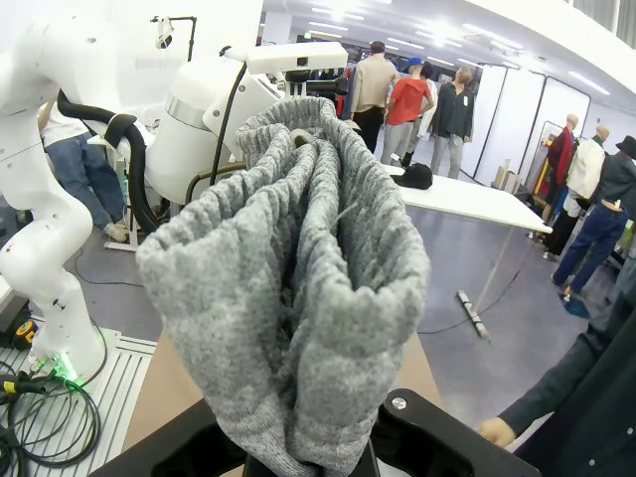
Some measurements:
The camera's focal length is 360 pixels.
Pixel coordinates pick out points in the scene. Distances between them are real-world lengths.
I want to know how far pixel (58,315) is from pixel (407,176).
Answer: Approximately 1.71 metres.
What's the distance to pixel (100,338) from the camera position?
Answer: Approximately 0.77 metres.
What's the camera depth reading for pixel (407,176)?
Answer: Approximately 1.87 metres.
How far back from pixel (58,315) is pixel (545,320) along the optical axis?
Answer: Approximately 1.91 metres.
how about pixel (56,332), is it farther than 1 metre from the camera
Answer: No.
